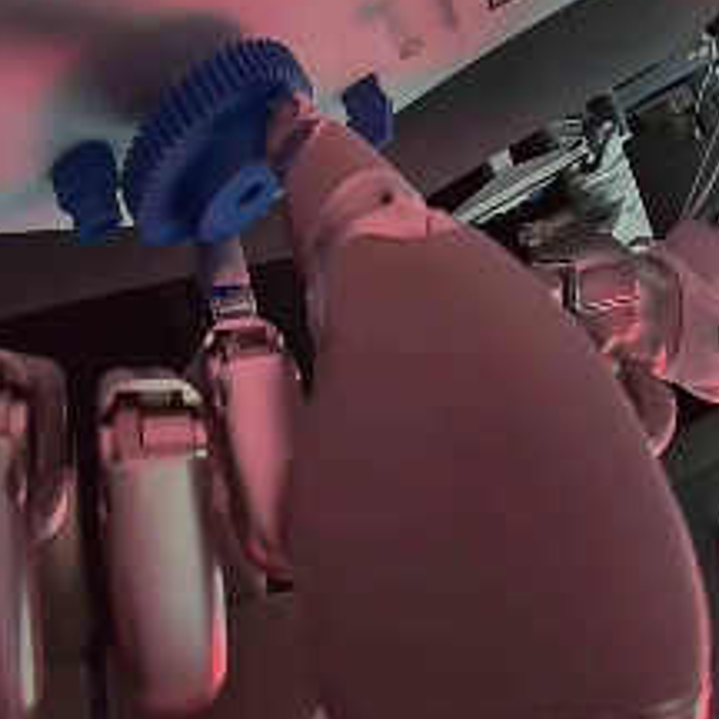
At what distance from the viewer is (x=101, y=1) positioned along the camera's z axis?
76 mm

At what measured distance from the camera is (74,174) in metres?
0.117

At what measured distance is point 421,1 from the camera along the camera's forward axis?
0.142m

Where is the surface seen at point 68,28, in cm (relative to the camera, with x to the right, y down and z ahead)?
(-6.5, -5.9, 7.6)

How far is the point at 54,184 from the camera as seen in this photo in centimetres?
11.9

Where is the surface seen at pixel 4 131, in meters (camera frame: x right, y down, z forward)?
(-0.094, -0.048, 0.089)

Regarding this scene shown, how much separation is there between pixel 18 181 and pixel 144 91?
0.049 m

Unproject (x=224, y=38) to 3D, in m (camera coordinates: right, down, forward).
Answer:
(-0.038, -0.074, 0.112)

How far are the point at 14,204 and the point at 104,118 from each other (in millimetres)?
45

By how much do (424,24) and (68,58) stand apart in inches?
5.21

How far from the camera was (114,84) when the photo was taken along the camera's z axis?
0.339ft

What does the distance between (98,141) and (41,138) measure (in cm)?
2.1

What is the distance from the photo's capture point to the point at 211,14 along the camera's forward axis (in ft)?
0.329

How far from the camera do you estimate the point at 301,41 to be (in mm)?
134

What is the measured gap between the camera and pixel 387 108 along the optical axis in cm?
18.4

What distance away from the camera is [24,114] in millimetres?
90

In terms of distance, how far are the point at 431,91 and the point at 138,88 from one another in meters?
0.181
